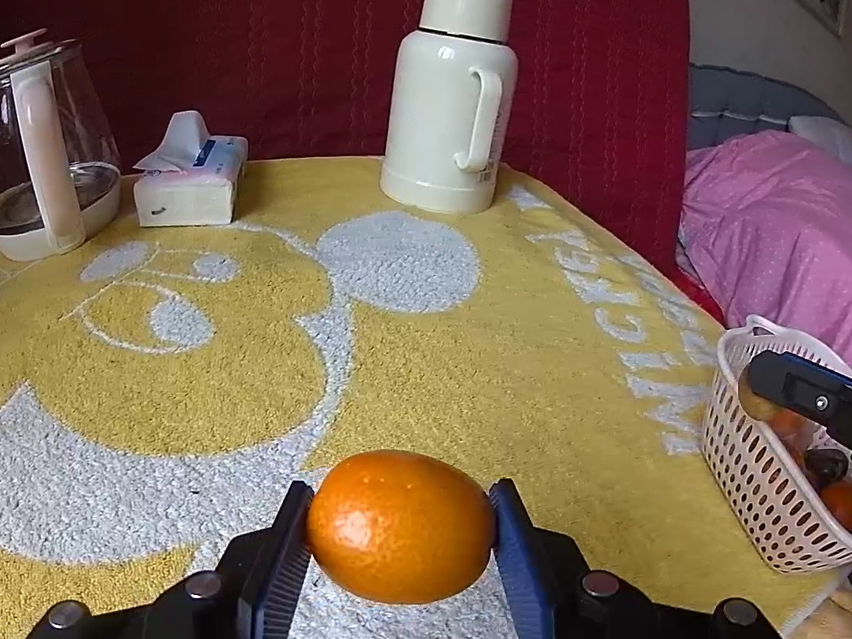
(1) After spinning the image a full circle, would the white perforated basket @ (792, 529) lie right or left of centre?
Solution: right
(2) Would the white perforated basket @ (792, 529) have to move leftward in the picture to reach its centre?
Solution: yes
